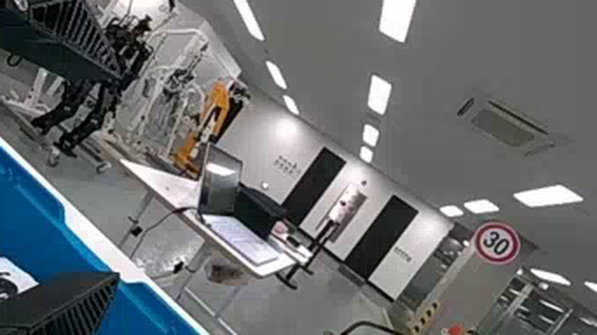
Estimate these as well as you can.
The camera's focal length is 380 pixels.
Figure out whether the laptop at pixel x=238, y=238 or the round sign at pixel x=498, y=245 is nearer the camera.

That's the laptop.

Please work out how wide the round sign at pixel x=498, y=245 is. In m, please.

About 0.496 metres across.

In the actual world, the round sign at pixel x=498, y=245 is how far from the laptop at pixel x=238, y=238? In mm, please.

They're about 4100 millimetres apart.

